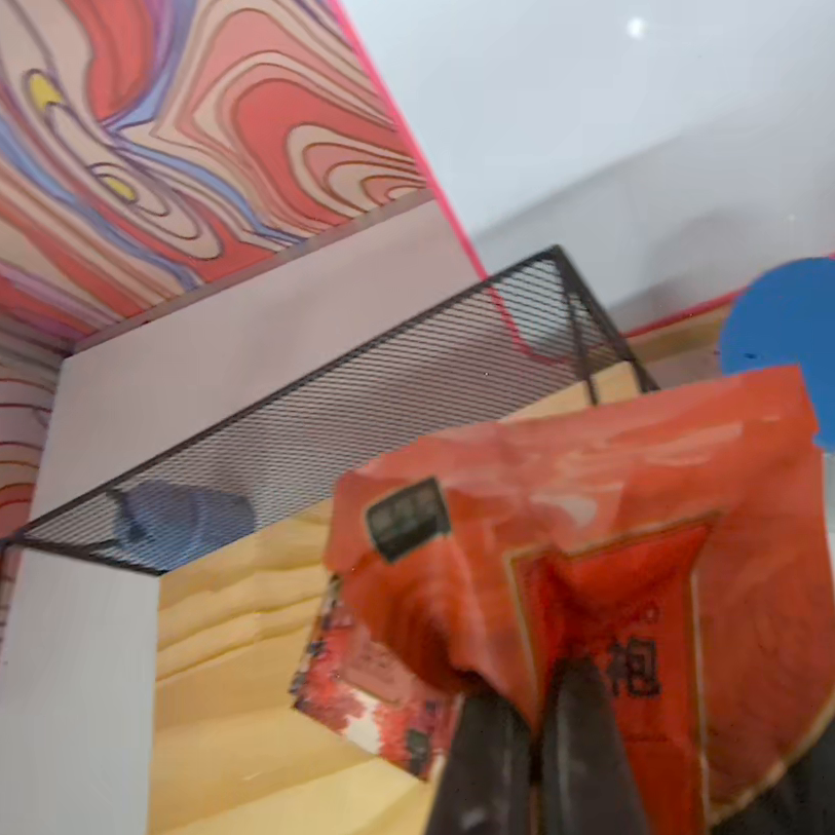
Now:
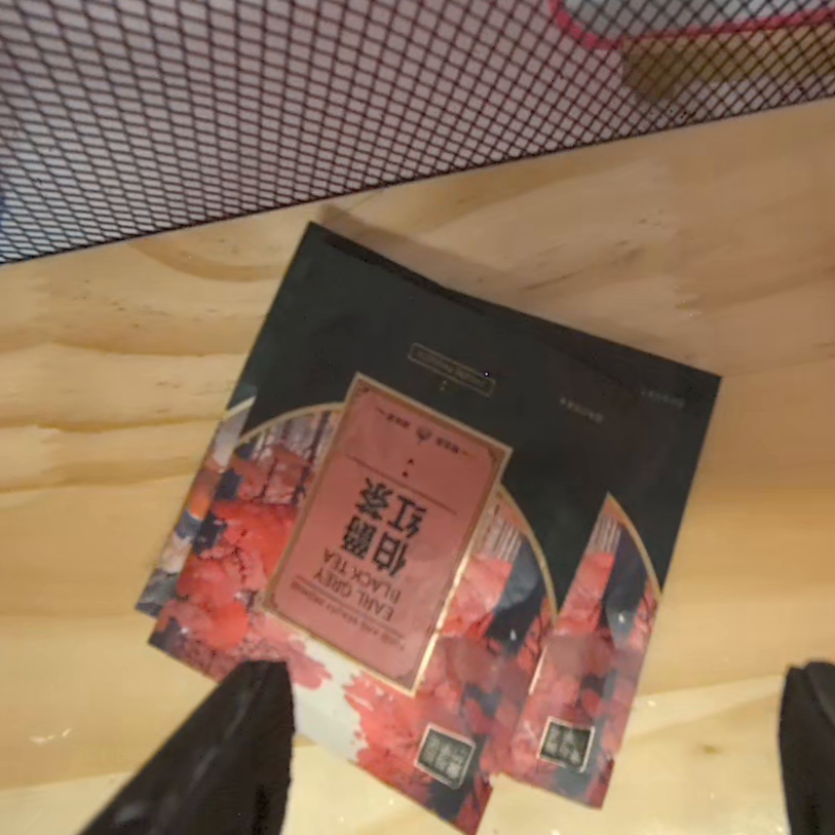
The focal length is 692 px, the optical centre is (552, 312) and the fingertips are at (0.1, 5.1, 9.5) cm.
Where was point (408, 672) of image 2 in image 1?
[398, 698]
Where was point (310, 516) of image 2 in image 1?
[358, 628]
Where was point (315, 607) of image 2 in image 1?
[360, 673]
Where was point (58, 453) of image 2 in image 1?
[260, 624]
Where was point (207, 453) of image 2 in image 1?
[320, 609]
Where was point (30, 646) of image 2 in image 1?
[249, 726]
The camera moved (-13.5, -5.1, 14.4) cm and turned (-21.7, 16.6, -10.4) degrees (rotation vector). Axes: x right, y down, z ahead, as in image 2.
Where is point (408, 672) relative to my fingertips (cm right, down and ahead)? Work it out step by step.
In image 1: (398, 698)
Lens distortion: small
Corrected for the turn = (398, 698) rotated by (21.7, -16.6, 10.4) degrees = (153, 377)
Disparity in y = 377 - 672 = -295 px
Pixels from centre = 377 - 312 = 65 px
Depth = (focal length * move down - pixels from centre * move ahead) / disparity = (692 * (-5.1) - 65 * 14.4) / (-295) = (-3529.2 - 936) / (-295) = -4465.2 / (-295) = 15.1 cm
Right of the camera ~ -3.2 cm
Down from the camera ~ 7.4 cm
From the fingertips = (right, down, depth) - fingertips = (-3.2, 7.4, 15.1) - (0.1, 5.1, 9.5) = (-3.3, 2.3, 5.6) cm
Between the fingers? no
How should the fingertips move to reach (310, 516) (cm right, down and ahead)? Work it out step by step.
In image 1: (358, 628)
Lens distortion: small, but non-square pixels can throw off triangulation
Depth ~ 15.5 cm
Right of the camera ~ -5.4 cm
Down from the camera ~ 4.3 cm
From the fingertips = (right, down, depth) - fingertips = (-5.4, 4.3, 15.5) - (0.1, 5.1, 9.5) = (-5.5, -0.8, 6.0) cm
Between the fingers? no
